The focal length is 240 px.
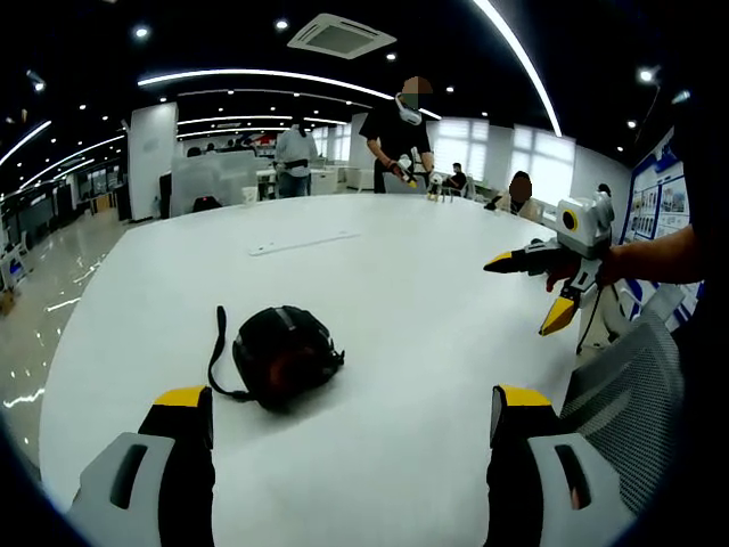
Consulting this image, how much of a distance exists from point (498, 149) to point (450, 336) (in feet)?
19.851

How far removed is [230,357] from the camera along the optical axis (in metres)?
0.247

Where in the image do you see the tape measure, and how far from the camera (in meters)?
[285, 352], 0.168 meters

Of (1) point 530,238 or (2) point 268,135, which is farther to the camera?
(2) point 268,135

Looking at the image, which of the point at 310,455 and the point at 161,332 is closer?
the point at 310,455

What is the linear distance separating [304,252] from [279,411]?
38.7 centimetres

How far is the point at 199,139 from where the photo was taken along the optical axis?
448.8 cm

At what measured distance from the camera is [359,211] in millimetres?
940

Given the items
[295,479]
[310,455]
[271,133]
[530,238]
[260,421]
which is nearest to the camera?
[295,479]

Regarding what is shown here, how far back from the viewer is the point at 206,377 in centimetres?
21.3

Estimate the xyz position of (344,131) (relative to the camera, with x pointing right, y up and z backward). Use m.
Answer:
(-0.404, 3.902, -5.526)

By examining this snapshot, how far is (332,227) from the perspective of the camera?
28.27 inches

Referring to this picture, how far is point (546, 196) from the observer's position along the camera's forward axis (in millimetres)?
3847

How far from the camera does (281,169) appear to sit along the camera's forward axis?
97.98 inches

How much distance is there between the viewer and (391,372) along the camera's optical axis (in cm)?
25.4

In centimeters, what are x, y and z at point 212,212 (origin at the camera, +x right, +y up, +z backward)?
(-63.0, 28.4, -86.5)

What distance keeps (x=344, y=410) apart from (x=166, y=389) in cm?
20.3

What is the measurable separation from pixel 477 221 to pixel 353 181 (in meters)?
4.758

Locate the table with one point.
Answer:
(376, 263)
